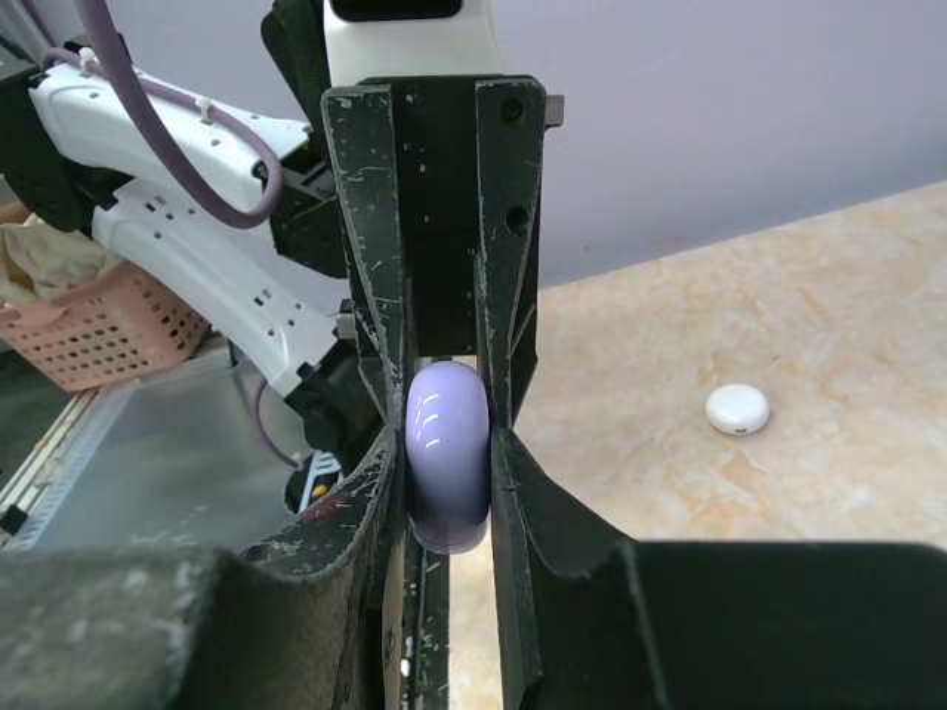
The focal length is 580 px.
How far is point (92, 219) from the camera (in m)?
0.428
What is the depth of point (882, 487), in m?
0.410
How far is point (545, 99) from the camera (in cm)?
17.5
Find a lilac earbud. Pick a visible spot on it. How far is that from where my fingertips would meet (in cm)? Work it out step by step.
Where the fingertips would meet: pixel (458, 438), depth ≈ 14.9 cm
Lilac earbud: pixel (449, 413), depth ≈ 13.3 cm
Ahead = object depth − fingertip depth = 13.3 − 14.9 = -1.6 cm
Right of the fingertips ≈ -0.2 cm
Down from the fingertips ≈ -0.8 cm
Straight-line distance = √(ahead² + right² + down²) = √((-1.6)² + (-0.2)² + (-0.8)²) = 1.8 cm
